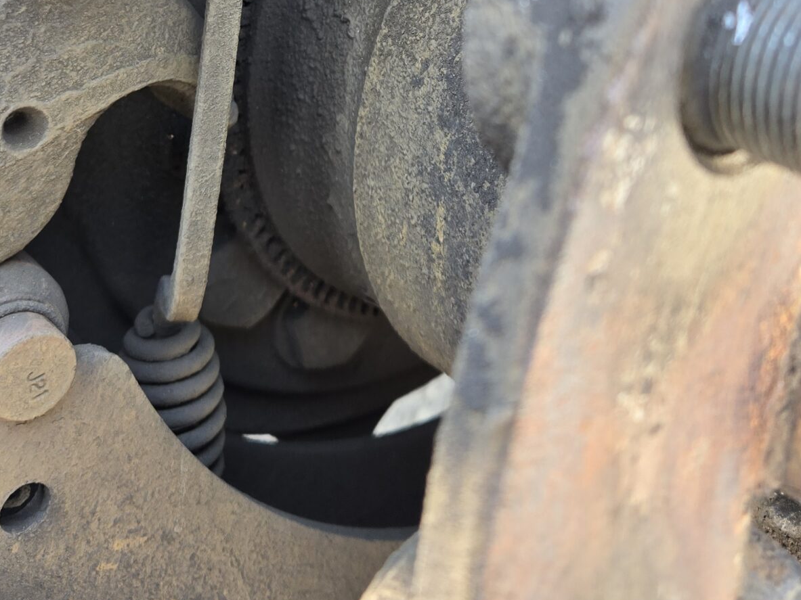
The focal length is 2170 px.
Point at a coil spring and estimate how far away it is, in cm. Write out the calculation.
Pixel: (180, 383)
Edge pixels: (144, 308), (222, 471)
Span in the image = sqrt((222 - 144)**2 + (471 - 308)**2) = 181 px
Actual span ~ 3.7 cm
Distance = focal length * actual span / span in the image = 2170 * 3.7 / 181 = 44.4 cm
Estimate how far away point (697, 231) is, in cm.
27.4
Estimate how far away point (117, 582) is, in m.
0.42
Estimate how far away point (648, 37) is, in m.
0.26
